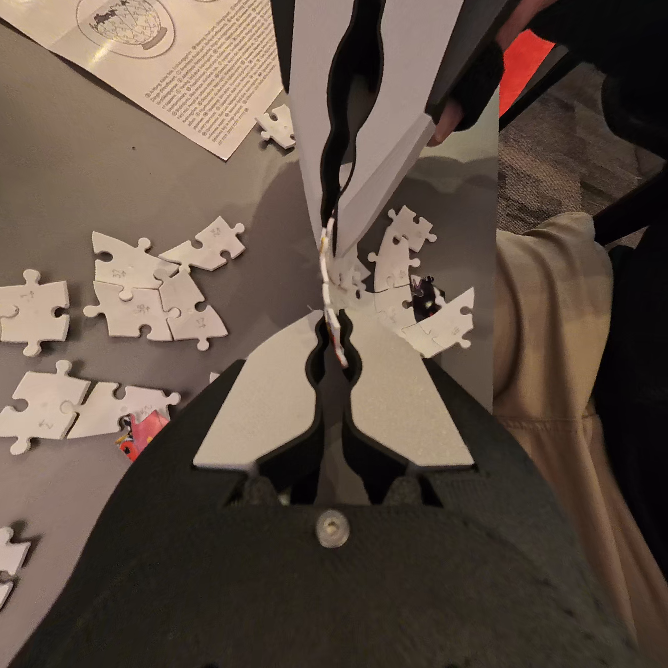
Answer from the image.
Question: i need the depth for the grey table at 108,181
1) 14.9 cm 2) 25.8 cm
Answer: 1) 14.9 cm

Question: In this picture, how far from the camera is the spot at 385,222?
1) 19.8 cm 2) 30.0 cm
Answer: 1) 19.8 cm

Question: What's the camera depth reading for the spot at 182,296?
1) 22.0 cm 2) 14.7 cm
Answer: 2) 14.7 cm

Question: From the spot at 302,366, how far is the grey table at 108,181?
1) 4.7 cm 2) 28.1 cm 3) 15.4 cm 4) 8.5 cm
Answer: 3) 15.4 cm

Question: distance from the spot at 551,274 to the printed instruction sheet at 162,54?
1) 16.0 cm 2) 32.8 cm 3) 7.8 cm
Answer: 2) 32.8 cm

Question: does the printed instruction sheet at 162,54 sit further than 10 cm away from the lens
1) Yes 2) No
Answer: 1) Yes

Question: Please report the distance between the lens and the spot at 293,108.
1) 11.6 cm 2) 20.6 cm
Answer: 1) 11.6 cm

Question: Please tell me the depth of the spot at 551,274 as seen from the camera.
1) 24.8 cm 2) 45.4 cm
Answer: 1) 24.8 cm

